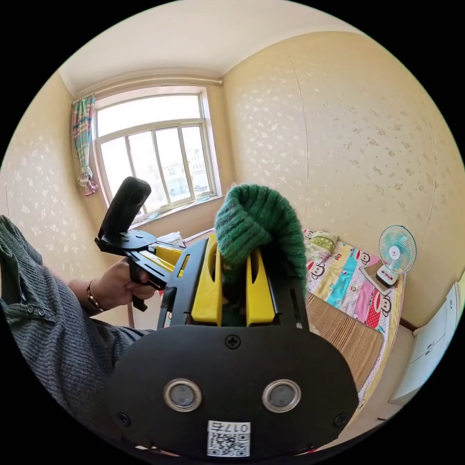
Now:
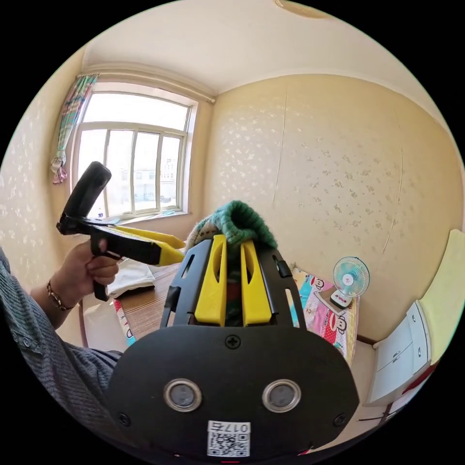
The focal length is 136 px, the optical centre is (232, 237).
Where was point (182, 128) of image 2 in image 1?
[198, 115]
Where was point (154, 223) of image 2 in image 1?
[190, 211]
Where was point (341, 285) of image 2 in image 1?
[388, 259]
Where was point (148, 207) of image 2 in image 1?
[184, 197]
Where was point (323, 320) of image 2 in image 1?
[368, 300]
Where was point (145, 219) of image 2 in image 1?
[181, 208]
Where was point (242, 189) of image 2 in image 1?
[272, 162]
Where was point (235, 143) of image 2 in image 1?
[255, 117]
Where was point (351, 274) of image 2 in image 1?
[397, 247]
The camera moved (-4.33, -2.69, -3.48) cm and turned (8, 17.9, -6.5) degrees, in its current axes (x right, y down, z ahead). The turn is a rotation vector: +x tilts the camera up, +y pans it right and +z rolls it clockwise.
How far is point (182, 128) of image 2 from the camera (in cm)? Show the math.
Match in image 1: (198, 115)
Lens distortion: too large to triangulate
Depth by eye: about 183.6 cm
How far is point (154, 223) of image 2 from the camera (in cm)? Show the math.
Match in image 1: (190, 211)
Lens distortion: too large to triangulate
Depth by eye: about 200.1 cm
